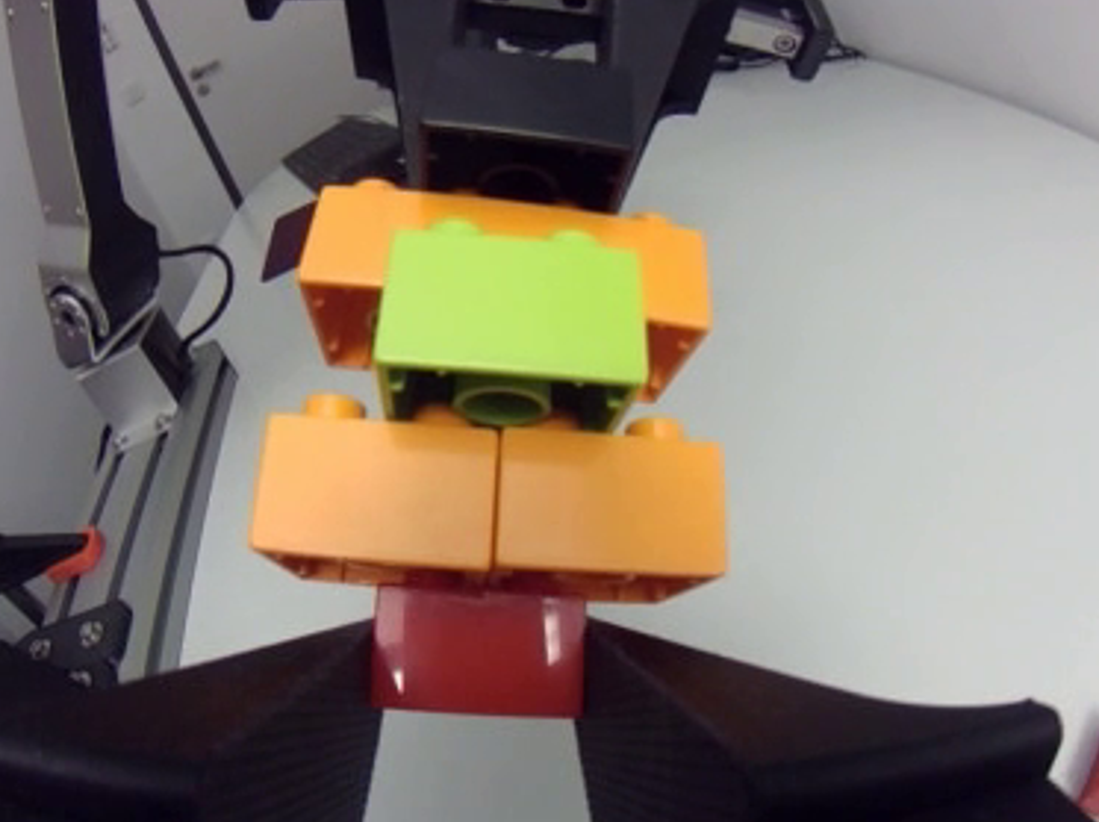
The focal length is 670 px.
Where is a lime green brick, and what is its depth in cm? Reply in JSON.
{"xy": [508, 322], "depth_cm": 8.4}
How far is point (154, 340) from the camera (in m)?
0.419
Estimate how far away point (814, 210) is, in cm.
43.8
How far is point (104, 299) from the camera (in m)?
0.368
